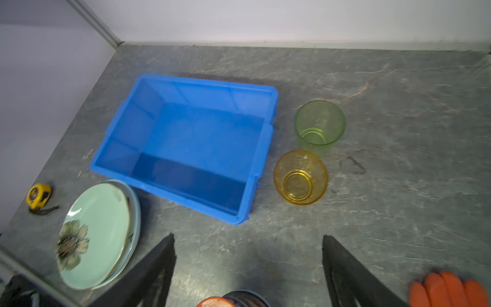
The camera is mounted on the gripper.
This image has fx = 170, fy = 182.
Query: Relative to the blue plastic bin @ (186, 142), which way is the orange glove in the photo: right or left?
Result: right
Query: To bring the orange glove over to the blue plastic bin @ (186, 142), does the robot need to move it down or up in the image?
Result: up
Query: Which is it for the orange glove to reach the blue plastic bin @ (186, 142): farther from the camera, or closer to it?
Result: farther
